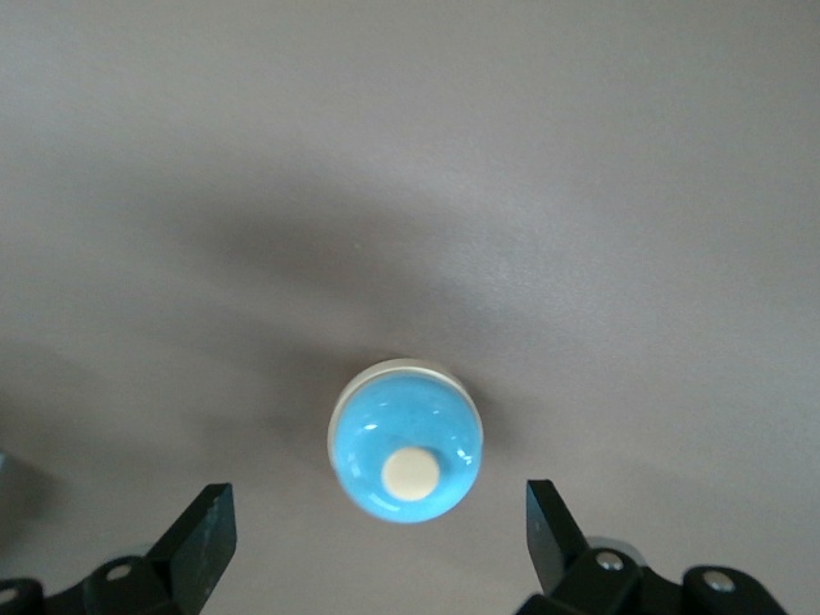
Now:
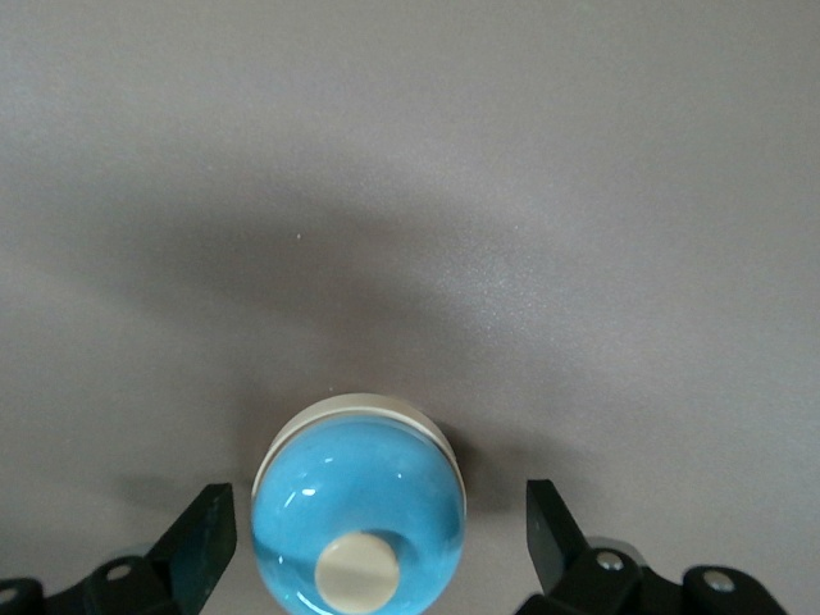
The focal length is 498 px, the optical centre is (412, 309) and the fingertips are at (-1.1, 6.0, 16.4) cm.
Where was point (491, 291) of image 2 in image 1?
[497, 282]
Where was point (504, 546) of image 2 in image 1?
[510, 471]
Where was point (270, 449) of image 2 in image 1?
[340, 399]
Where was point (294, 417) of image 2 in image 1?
[352, 376]
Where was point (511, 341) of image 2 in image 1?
[513, 318]
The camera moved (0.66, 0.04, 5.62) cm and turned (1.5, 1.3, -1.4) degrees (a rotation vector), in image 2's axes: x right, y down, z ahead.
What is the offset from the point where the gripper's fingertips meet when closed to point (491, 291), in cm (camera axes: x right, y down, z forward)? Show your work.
In image 1: (497, 282)
Lens distortion: small
Corrected for the turn = (497, 282) rotated by (-1.5, -1.3, 1.4) degrees = (486, 297)
Shift in y = 297 − 291 = 6 px, too small to triangulate
Depth by eye ≈ 15.1 cm
Right of the camera = (x − centre x) × depth ÷ focal length = (491 − 412) × 15.1 ÷ 498 = 2.4 cm
Down from the camera = (y − centre y) × depth ÷ focal length = (291 − 309) × 15.1 ÷ 498 = -0.5 cm
Offset = (right, down, depth) − fingertips = (2.4, -0.5, 15.1) − (-1.1, 6.0, 16.4) = (3.5, -6.5, -1.3) cm
Is that point where the fingertips would close? no
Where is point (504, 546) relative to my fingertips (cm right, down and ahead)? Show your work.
In image 1: (510, 471)
Lens distortion: small
Corrected for the turn = (510, 471) rotated by (-1.5, -1.3, 1.4) degrees = (495, 487)
Shift in y = 487 − 546 = -59 px
Pixels from centre = 487 − 309 = 178 px
Depth = (focal length × move down − pixels from centre × move ahead) ÷ shift = (498 × 0.04 − 178 × 5.62) ÷ (-59) = (19.92 − 1000.36) ÷ (-59) = -980.44 ÷ (-59) = 16.6 cm
Right of the camera = (x − centre x) × depth ÷ focal length = (504 − 412) × 16.6 ÷ 498 = 3.1 cm
Down from the camera = (y − centre y) × depth ÷ focal length = (546 − 309) × 16.6 ÷ 498 = 7.9 cm
Offset = (right, down, depth) − fingertips = (3.1, 7.9, 16.6) − (-1.1, 6.0, 16.4) = (4.2, 1.9, 0.2) cm
Is that point where the fingertips would close? no
